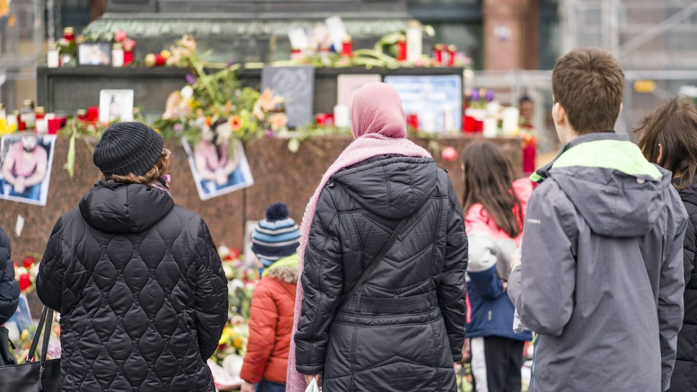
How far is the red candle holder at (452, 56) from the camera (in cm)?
1325.8
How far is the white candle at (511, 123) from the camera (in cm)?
1266.4
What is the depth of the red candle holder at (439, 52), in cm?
1318.7
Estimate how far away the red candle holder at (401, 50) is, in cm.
1330.5
